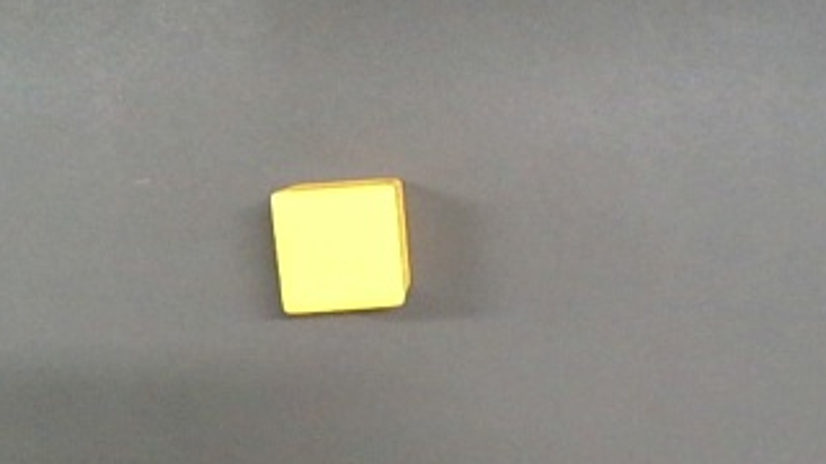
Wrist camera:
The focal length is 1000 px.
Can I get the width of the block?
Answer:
approximately 5 cm
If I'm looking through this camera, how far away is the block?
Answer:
approximately 40 cm
